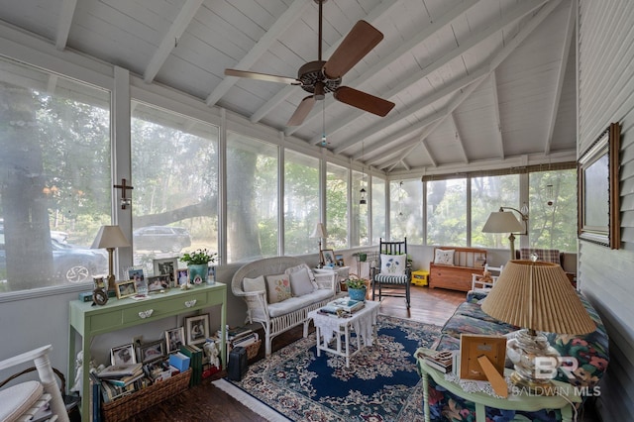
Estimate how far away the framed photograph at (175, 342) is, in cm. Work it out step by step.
Opposite edges: (174, 328), (174, 352)
Actual size ≈ 24.9 cm
Size in the image = 352 - 328 = 24 px
Focal length ≈ 270 px
Distance = focal length · actual size / size in the image = 270 · 24.9 / 24 = 280.1 cm
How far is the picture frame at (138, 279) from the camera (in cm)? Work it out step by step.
Opposite edges: (137, 266), (137, 289)
Actual size ≈ 21.1 cm
Size in the image = 289 - 266 = 23 px
Distance = focal length · actual size / size in the image = 270 · 21.1 / 23 = 247.7 cm
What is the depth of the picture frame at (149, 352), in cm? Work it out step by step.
Opposite edges: (136, 353), (165, 348)
Actual size ≈ 28.4 cm
Size in the image = √((165 - 136)² + (353 - 348)²) = 29 px
Distance = focal length · actual size / size in the image = 270 · 28.4 / 29 = 264.4 cm
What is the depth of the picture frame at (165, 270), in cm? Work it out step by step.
Opposite edges: (171, 257), (171, 286)
Actual size ≈ 29.3 cm
Size in the image = 286 - 257 = 29 px
Distance = focal length · actual size / size in the image = 270 · 29.3 / 29 = 272.8 cm
